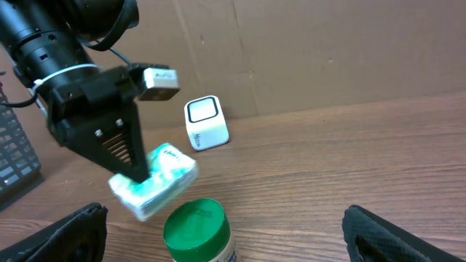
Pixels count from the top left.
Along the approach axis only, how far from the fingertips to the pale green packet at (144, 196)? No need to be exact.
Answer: 4 in from the fingertips.
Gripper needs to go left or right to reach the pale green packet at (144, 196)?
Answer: It's left for the pale green packet at (144, 196).
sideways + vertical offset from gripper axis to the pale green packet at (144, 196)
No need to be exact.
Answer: It's 3 in left and 3 in down in the gripper's frame.
